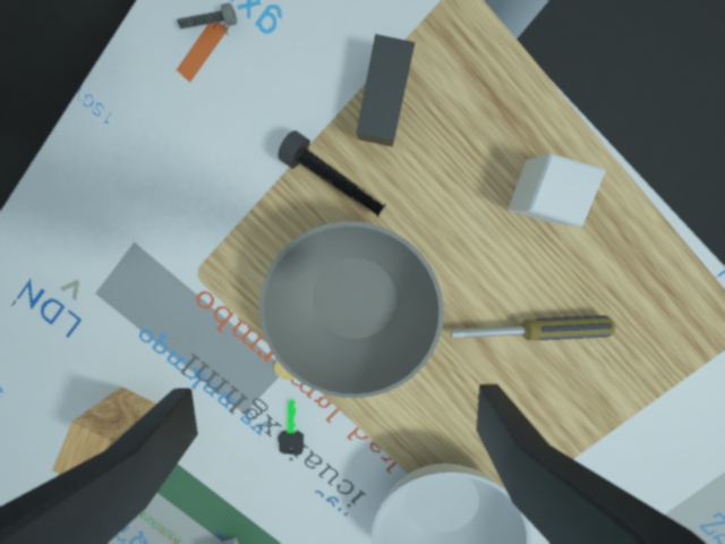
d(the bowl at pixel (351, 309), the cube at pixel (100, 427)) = 7.8 inches
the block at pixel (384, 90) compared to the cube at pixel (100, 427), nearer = the block
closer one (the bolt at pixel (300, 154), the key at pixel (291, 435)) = the bolt
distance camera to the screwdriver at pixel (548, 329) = 9.1 inches
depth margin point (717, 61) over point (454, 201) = 28.7 inches
